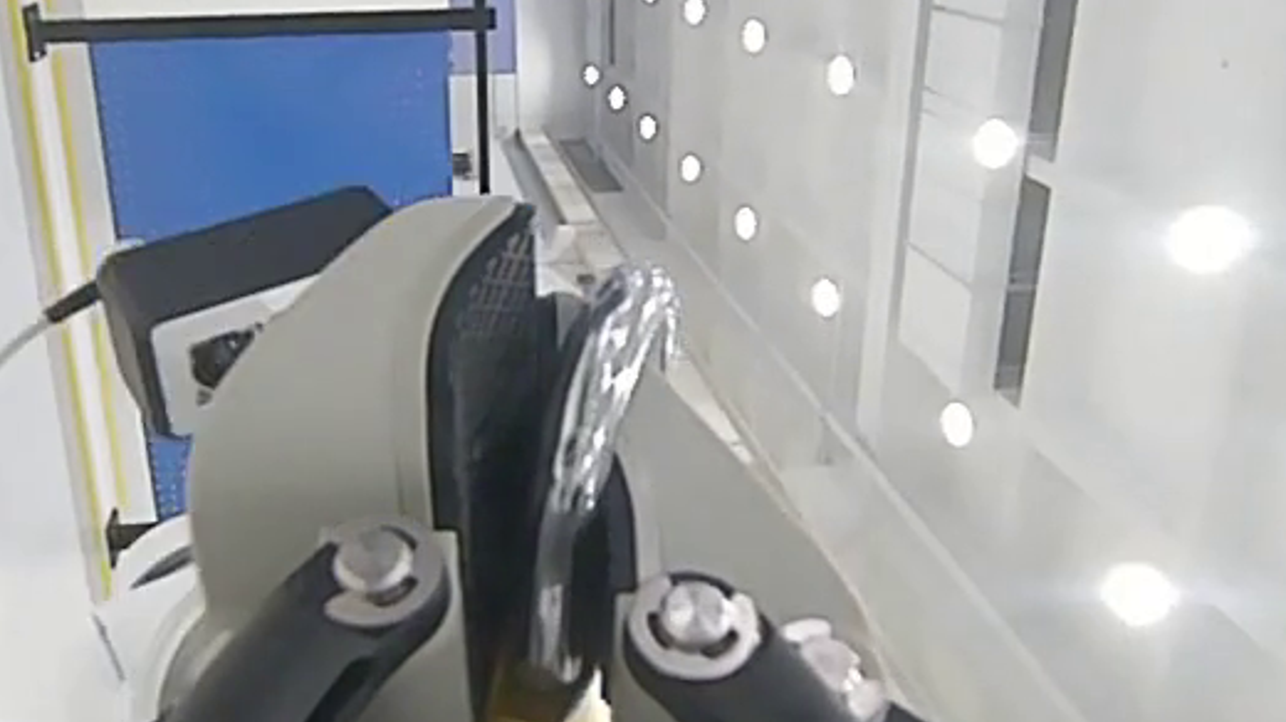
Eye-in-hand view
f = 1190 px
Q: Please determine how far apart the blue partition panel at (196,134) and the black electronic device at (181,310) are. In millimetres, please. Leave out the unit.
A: 2805
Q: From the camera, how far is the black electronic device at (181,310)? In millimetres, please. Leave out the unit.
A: 242
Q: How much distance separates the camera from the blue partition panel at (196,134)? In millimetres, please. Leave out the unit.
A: 2884
